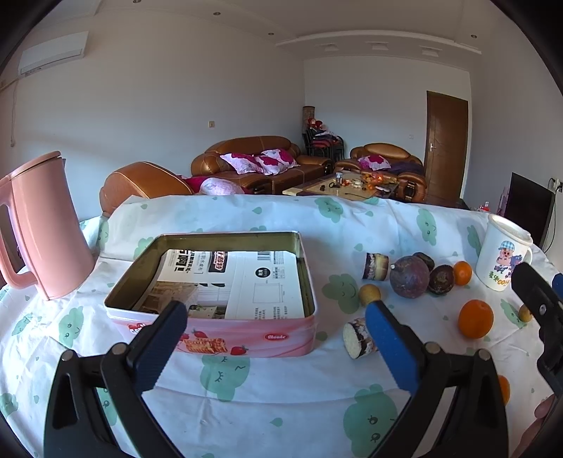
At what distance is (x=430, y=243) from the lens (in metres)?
0.295

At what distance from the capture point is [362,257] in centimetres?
30.0

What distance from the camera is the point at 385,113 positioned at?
326.4cm

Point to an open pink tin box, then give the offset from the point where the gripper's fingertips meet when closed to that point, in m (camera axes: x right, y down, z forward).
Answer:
(217, 338), offset (-0.046, 0.043, 0.026)

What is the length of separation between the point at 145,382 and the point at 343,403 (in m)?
0.140

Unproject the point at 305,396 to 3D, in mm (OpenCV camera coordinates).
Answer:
(23, 118, 132)

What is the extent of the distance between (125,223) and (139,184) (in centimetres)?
90.7

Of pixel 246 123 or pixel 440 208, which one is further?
pixel 246 123

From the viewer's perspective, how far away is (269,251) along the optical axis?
11.70 inches

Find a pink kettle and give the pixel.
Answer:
[38, 226]

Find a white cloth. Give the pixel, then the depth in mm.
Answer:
(246, 397), 132 mm

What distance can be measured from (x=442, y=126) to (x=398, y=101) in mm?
973

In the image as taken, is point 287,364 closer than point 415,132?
Yes

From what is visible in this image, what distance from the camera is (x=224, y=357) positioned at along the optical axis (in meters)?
0.167

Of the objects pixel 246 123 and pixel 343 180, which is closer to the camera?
pixel 343 180

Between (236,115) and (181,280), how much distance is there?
322.0cm

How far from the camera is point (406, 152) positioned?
10.234ft

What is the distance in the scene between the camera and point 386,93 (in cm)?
304.9

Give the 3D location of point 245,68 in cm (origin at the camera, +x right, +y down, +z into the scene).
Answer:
(-47.4, -273.3, 257.6)

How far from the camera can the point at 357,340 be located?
0.149m
